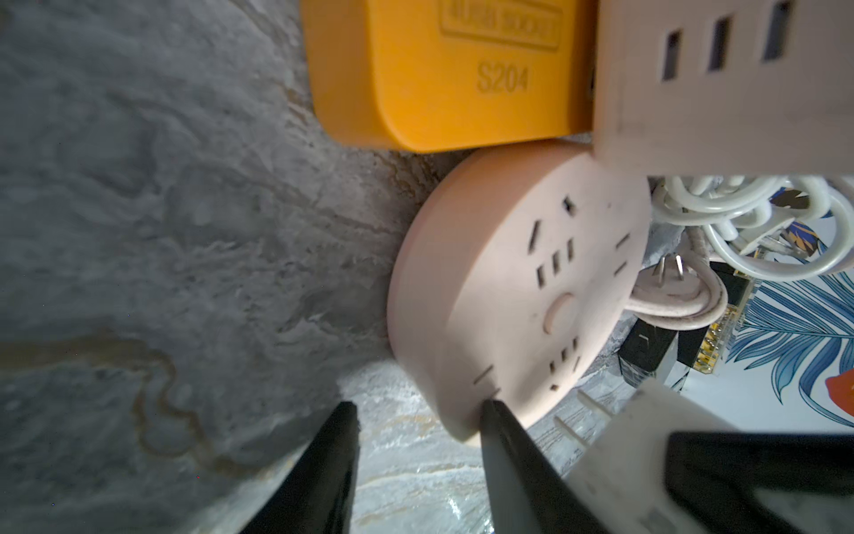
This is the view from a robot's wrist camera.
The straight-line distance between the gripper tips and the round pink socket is 5.2 cm.
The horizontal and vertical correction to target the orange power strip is 0.3 cm right and 9.0 cm up.
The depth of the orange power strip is 5.1 cm.
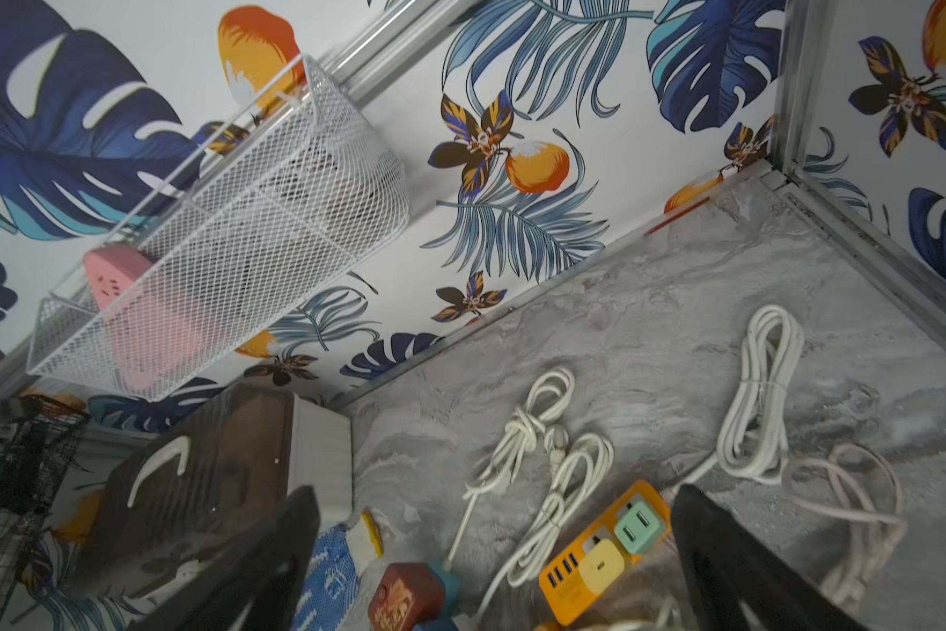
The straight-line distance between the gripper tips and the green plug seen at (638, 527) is 34.6 cm.
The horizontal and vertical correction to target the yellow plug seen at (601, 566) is 10.0 cm right and 29.9 cm down.
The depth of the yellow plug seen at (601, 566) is 36.7 cm.
